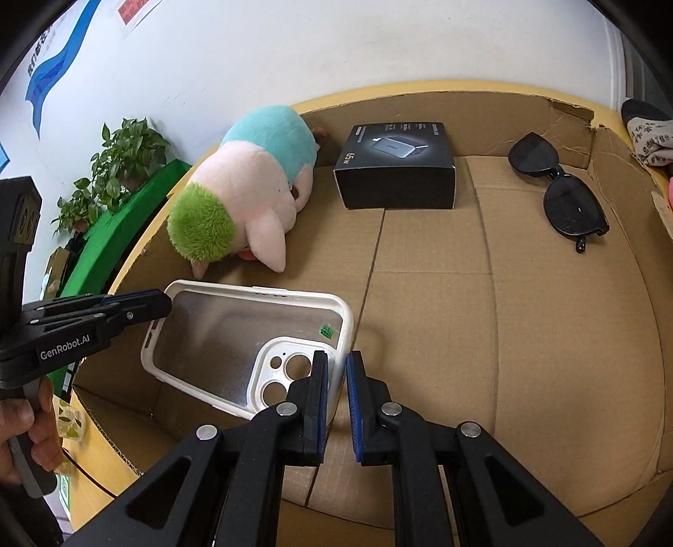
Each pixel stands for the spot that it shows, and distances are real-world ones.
Between point (544, 271) and point (352, 128), what's the distance?
=> roughly 228 millimeters
In this picture, how far from the camera is point (306, 237)?
=> roughly 228 millimeters
How distant is point (306, 237) from point (367, 251)?
=> roughly 61 millimeters
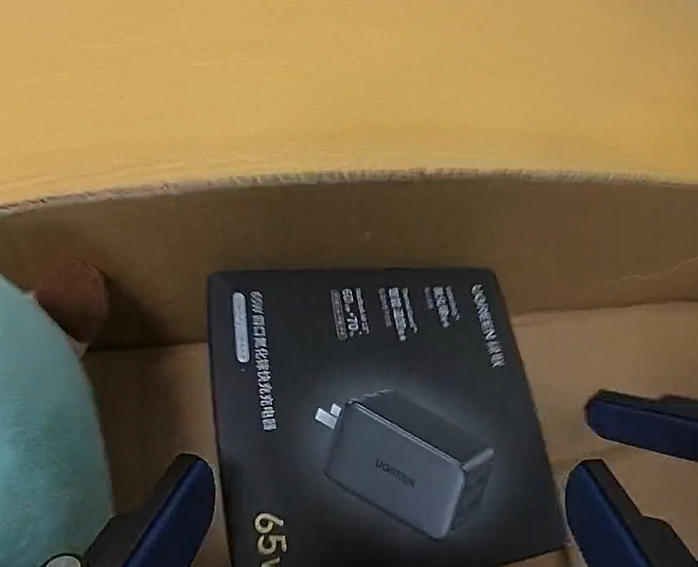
Between point (345, 43) and point (311, 496), what's the distance?
=> roughly 284 millimeters
In this picture, how far from the camera is point (478, 0)?
=> roughly 385 millimeters
How distant is point (293, 410) from point (478, 0)?
=> roughly 386 millimeters
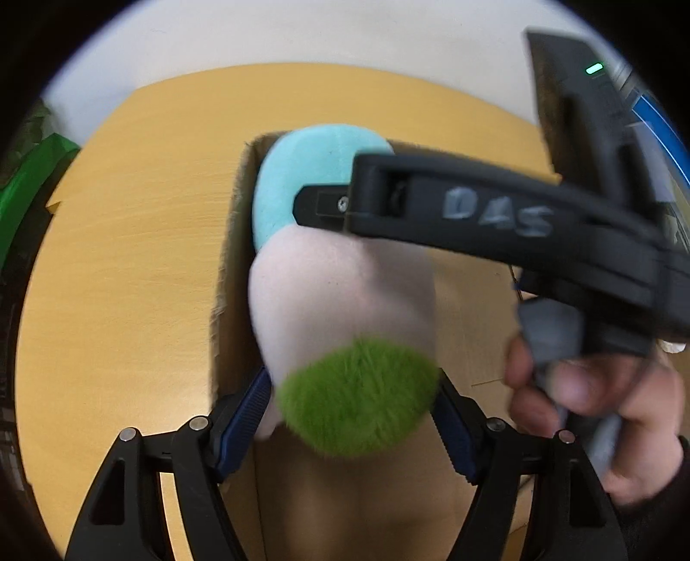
Between point (302, 489) and point (147, 445), what's the distance?
=> roughly 138 millimeters
In this picture, how far from the camera is point (513, 112)?
=> roughly 558 millimeters
How distant is point (513, 112) from point (360, 301)?
=> roughly 916 millimeters
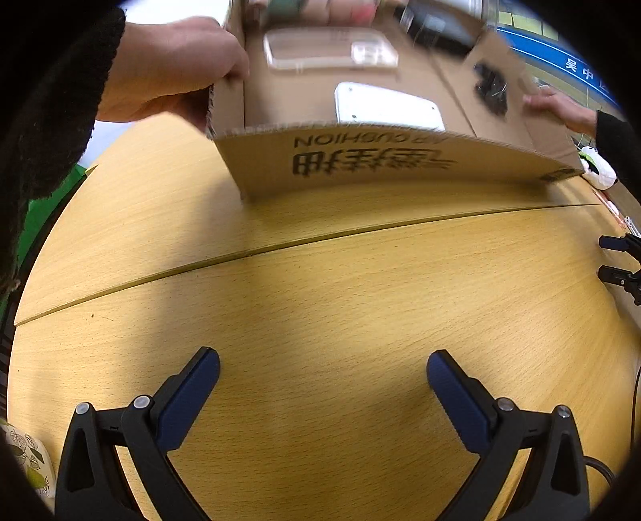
Between point (294, 351) and point (458, 243), what's the distance?
=> roughly 130 millimeters
In this picture, how far from the camera is point (488, 322)?
=> roughly 121 millimeters
How distant is point (431, 464) from point (197, 214)?
=> roughly 198 millimeters
